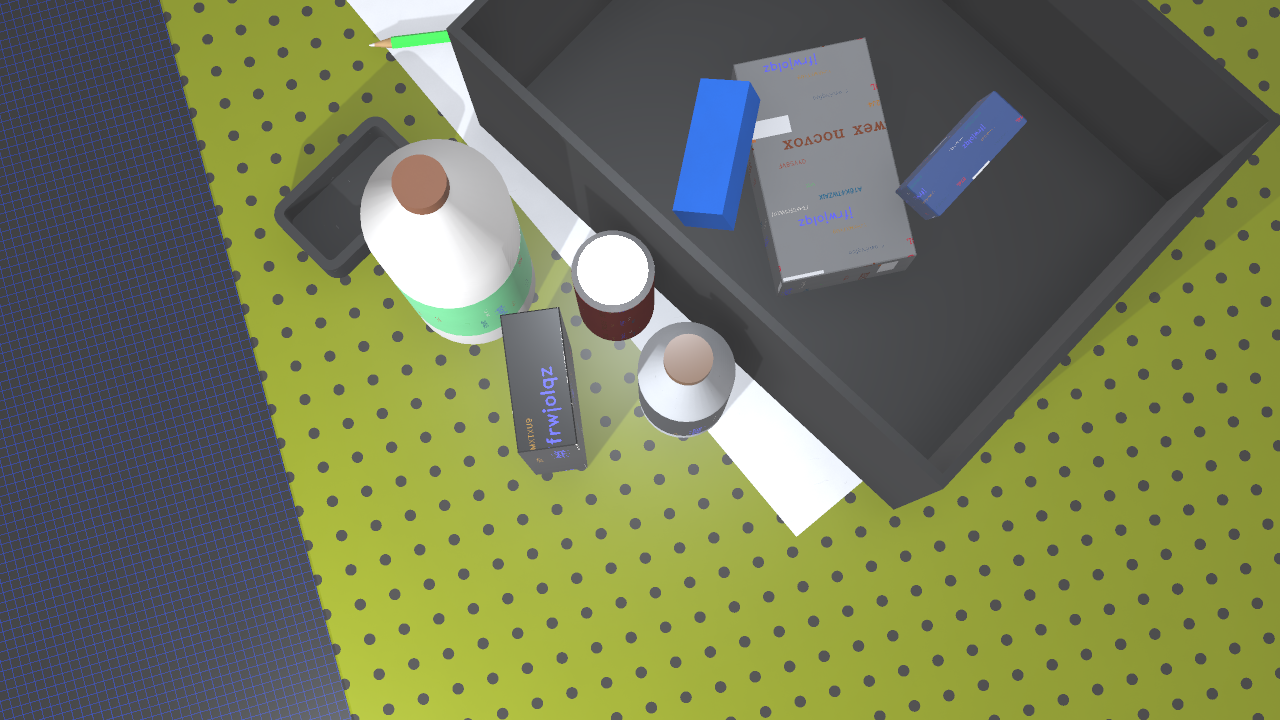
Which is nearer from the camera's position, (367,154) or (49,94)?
(367,154)

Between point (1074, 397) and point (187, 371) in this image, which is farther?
point (187, 371)

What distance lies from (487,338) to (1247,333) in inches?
20.98

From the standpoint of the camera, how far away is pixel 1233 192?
1.314 m

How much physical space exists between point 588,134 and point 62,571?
948 millimetres

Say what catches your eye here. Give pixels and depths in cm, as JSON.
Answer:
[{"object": "block", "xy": [716, 154], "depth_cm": 122.8}, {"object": "box", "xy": [961, 156], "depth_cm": 118.4}]

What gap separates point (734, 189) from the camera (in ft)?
4.041

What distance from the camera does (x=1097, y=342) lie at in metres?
1.300

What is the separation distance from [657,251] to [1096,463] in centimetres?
35.8

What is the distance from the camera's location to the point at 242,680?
1950 mm

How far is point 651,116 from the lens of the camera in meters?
1.321

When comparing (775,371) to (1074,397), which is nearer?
(775,371)

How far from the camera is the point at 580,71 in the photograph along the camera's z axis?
4.349 feet

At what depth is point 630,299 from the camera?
1.170 m

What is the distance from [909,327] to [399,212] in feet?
1.396

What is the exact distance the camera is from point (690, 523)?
1285 mm

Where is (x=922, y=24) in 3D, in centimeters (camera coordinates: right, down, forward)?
(20.3, -24.1, 132.9)

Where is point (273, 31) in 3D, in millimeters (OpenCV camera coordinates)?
(-264, -237, 1334)
